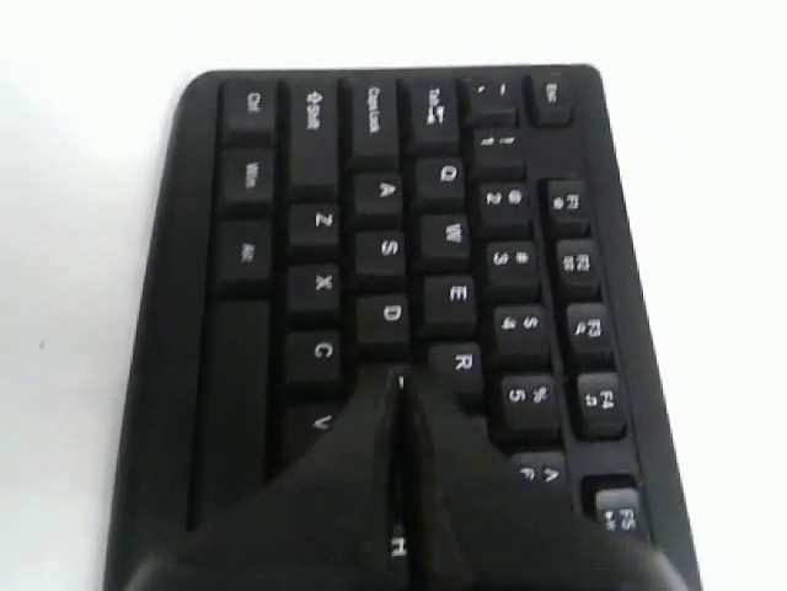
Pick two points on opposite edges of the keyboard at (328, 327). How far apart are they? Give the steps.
Real size ≈ 14.4 cm
Opposite edges: (137, 328), (646, 327)
Size in the image = √((646 − 137)² + (328 − 327)²) = 509 px
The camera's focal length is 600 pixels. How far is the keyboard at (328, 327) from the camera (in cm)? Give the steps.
Distance = focal length × real size / size in the image = 600 × 14.4 / 509 = 17.0 cm
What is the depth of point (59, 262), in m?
0.187
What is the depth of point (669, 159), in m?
0.214
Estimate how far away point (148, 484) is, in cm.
15.4
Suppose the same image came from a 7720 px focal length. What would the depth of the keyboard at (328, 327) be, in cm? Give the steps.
Distance = focal length × real size / size in the image = 7720 × 14.4 / 509 = 218.4 cm
